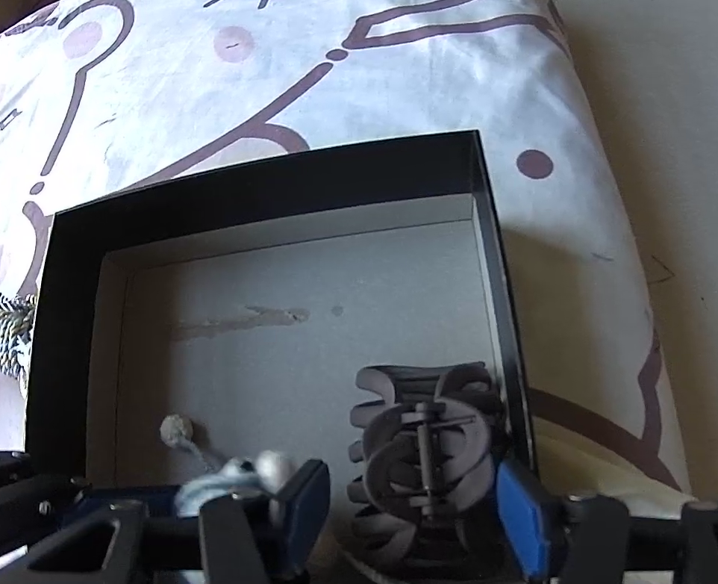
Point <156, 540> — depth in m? It's 0.082 metres away.
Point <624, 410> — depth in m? It's 0.227 metres away.
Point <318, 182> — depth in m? It's 0.237 metres away.
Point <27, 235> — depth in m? It's 0.333 metres away.
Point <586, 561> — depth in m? It's 0.065 metres away.
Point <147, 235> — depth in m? It's 0.262 metres away.
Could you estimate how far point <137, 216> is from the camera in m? Roughly 0.248 metres.
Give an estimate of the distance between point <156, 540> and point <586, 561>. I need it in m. Estimated: 0.068 metres.
